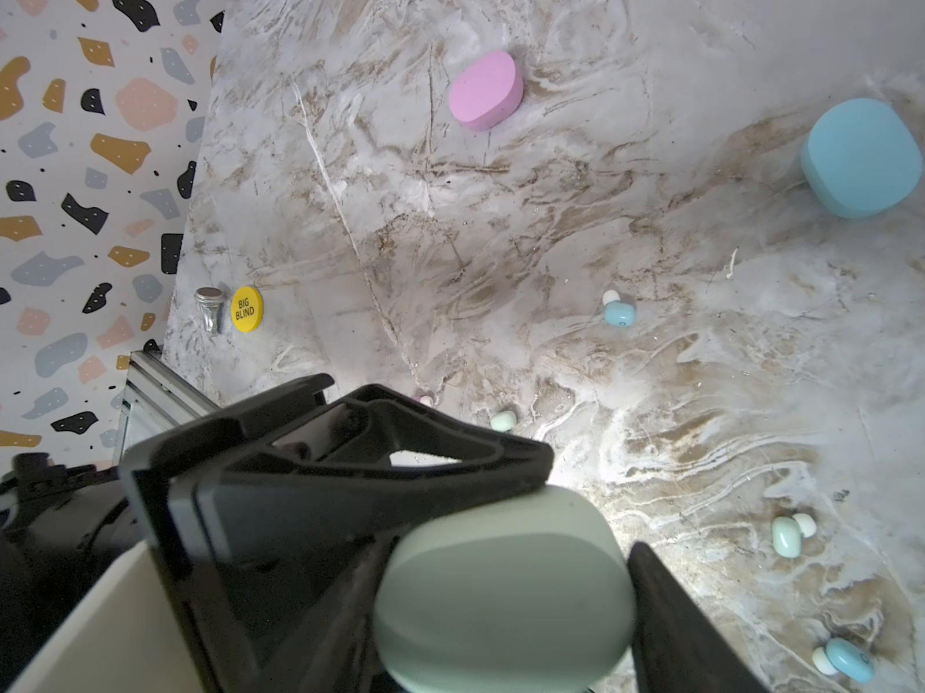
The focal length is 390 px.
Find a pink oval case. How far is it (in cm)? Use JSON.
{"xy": [486, 90], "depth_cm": 29.9}
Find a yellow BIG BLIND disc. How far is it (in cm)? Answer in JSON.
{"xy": [247, 310], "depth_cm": 44.9}
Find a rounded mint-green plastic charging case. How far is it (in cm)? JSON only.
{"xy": [499, 607], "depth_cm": 8.8}
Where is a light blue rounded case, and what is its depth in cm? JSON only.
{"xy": [860, 158], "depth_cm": 20.8}
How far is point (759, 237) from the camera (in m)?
0.247
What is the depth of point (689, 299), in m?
0.264
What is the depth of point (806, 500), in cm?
23.8
